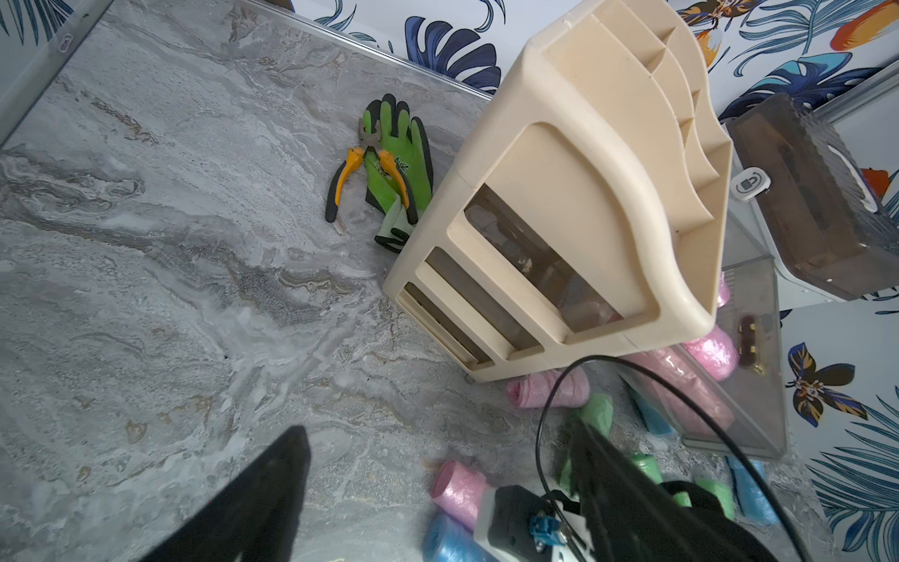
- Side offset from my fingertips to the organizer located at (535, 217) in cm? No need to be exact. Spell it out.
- five centimetres to the right
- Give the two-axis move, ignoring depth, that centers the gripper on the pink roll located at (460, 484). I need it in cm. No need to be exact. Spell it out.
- two centimetres to the right, twenty-two centimetres down
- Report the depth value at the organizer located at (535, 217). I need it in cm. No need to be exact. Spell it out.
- eighteen centimetres
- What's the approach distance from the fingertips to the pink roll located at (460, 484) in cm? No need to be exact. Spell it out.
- eleven centimetres
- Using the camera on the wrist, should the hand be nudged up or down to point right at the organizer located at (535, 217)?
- up
